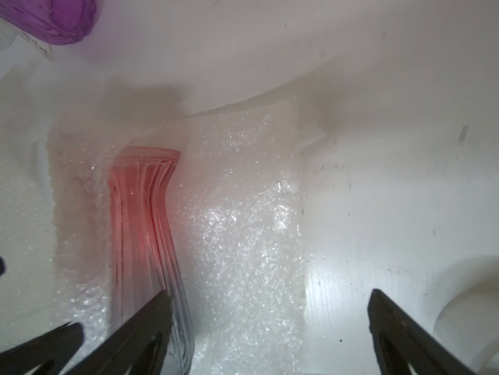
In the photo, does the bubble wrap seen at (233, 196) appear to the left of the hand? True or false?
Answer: true
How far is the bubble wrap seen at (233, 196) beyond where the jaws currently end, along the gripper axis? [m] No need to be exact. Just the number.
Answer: 0.13
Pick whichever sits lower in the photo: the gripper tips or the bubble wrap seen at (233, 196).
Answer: the gripper tips
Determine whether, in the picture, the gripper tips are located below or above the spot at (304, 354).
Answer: above
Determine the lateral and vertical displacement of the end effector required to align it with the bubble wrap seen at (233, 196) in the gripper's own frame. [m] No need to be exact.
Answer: left: 0.03 and down: 0.02
